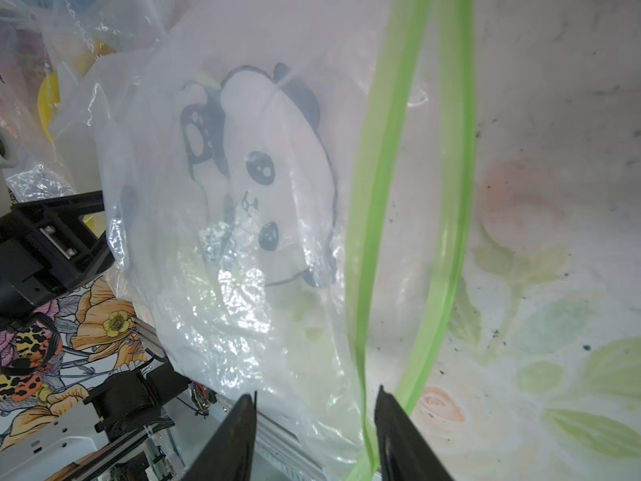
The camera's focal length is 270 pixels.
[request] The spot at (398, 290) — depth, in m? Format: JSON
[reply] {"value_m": 0.193}
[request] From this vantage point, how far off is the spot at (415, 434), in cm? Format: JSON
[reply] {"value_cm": 7.1}
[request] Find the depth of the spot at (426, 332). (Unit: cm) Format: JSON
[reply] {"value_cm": 18.6}
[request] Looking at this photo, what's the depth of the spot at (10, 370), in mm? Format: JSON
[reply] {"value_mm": 531}
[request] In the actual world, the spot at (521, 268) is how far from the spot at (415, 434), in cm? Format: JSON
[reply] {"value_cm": 11.4}
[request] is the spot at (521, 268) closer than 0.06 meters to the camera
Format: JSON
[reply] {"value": false}
